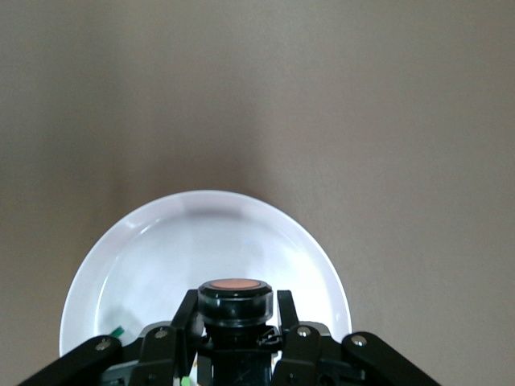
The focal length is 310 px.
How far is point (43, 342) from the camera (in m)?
0.21
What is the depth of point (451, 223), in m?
0.22
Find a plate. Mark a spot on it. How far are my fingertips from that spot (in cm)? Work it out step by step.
Where the fingertips would meet: pixel (238, 307), depth ≈ 16.4 cm
Plate: pixel (188, 239), depth ≈ 20.8 cm
Forward = object depth - fingertip depth = 20.8 - 16.4 = 4.4 cm
Right of the fingertips ≈ -3.6 cm
Down from the fingertips ≈ -3.0 cm
Distance = √(forward² + right² + down²) = √(4.4² + (-3.6)² + (-3.0)²) = 6.4 cm
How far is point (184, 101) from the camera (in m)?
0.23
